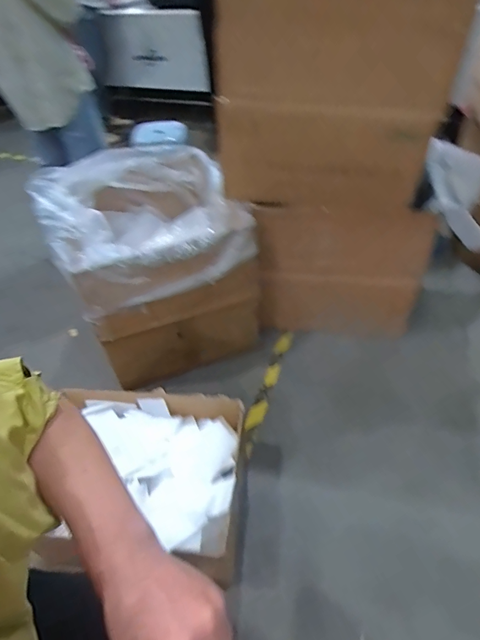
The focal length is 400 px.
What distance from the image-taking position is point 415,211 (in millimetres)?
1214

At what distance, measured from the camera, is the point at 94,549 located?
0.267 meters

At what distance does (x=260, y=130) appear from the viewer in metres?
1.097

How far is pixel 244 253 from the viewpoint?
45.99 inches

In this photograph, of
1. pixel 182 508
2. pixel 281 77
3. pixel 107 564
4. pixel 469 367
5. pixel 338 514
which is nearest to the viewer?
pixel 107 564

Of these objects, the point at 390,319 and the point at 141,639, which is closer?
the point at 141,639

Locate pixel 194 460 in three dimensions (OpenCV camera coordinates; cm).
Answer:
(-11.3, 35.0, 98.4)

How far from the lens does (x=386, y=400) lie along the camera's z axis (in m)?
1.304

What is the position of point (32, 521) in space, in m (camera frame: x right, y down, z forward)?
(-0.136, 0.133, 0.260)

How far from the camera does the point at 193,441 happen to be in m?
1.031

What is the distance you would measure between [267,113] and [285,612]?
1269mm

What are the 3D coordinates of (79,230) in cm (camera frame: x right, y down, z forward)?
(-46.9, -26.1, 115.6)

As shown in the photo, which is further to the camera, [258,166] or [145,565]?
[258,166]

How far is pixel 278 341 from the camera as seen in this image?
1536mm

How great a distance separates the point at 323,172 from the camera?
114.2 cm

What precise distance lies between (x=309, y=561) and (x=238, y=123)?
1.201 metres

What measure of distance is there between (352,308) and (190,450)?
0.773m

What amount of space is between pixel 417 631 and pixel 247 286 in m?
1.026

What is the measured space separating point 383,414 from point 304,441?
270mm

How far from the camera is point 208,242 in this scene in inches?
44.81

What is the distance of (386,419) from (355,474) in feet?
0.685

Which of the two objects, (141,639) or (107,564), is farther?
(107,564)

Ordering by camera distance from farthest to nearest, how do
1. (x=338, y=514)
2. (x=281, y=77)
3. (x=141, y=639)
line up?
(x=338, y=514)
(x=281, y=77)
(x=141, y=639)
